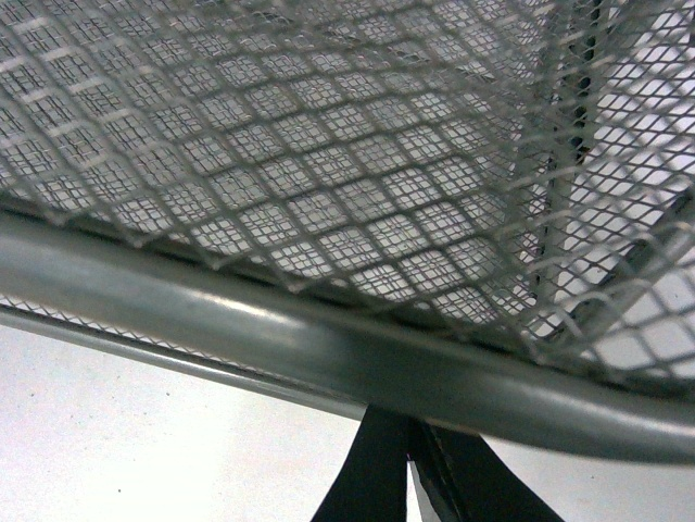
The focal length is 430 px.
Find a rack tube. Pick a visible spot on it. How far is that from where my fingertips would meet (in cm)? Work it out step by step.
Where the fingertips would meet: at (381, 363), depth ≈ 10.0 cm
Rack tube: at (272, 325), depth ≈ 6.2 cm
Ahead = object depth − fingertip depth = 6.2 − 10.0 = -3.8 cm
Right of the fingertips ≈ -1.9 cm
Down from the fingertips ≈ -1.4 cm
Distance = √(ahead² + right² + down²) = √((-3.8)² + (-1.9)² + (-1.4)²) = 4.5 cm
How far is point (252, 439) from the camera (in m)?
0.168
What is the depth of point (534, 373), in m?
0.063
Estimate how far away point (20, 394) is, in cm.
16.6
